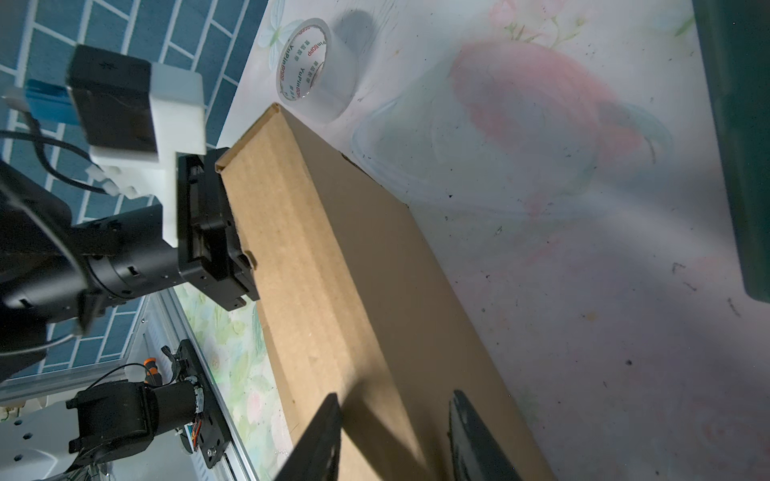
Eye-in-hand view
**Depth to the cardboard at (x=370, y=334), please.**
approx. 10 cm

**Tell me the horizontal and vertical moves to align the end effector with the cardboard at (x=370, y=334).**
left: 1 cm, then up: 2 cm

